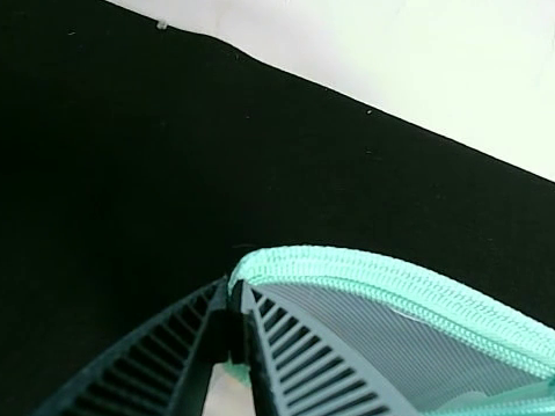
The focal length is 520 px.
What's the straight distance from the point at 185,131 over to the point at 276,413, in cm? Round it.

17 centimetres

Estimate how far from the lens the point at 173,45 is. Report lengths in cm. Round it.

24 centimetres

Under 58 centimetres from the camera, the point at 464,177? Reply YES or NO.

YES

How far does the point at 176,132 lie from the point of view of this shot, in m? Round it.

0.24 metres

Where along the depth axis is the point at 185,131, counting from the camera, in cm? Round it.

24 centimetres

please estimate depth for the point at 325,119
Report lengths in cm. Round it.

25 centimetres

